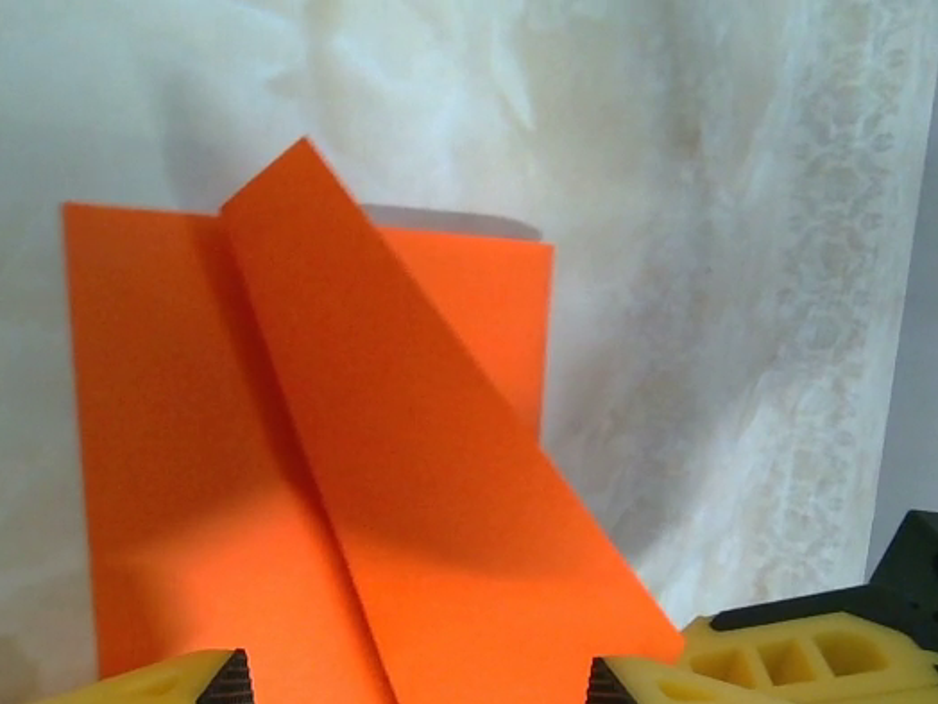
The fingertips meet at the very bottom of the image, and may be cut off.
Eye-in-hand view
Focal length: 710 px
left or right from the jaws to the paper at (x=337, y=532): Left.
fingertip approach distance the paper at (x=337, y=532): 1.0in.
the paper at (x=337, y=532) vertical alignment error from the tool axis, hand camera: 0.3in up.
